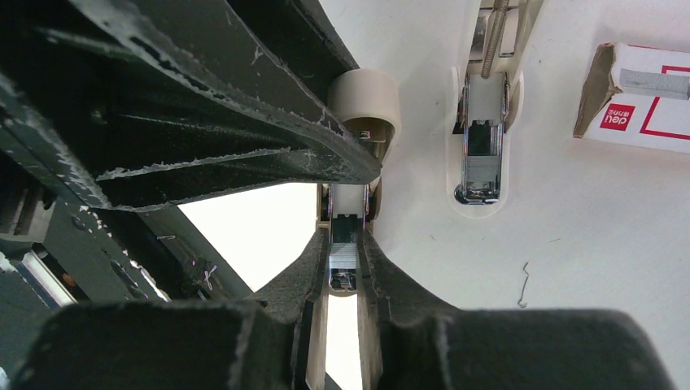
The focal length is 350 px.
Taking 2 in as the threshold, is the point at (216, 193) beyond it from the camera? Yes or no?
yes

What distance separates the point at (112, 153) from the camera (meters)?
Looks like 0.075 m.

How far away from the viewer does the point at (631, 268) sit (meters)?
It's about 0.156 m away.

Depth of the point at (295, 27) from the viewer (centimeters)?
The depth is 8.8 cm.

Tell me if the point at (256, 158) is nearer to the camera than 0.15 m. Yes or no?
yes

